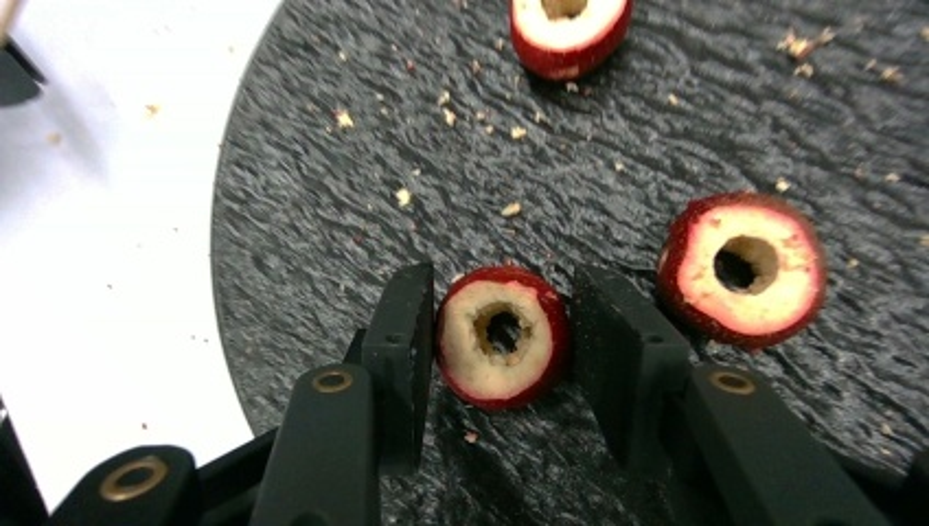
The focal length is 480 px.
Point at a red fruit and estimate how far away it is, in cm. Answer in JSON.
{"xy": [500, 299], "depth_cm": 8.7}
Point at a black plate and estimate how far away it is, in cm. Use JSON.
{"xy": [621, 154], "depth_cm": 11.7}
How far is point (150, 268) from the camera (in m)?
0.17
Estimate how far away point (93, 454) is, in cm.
16.4
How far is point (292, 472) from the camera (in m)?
0.05
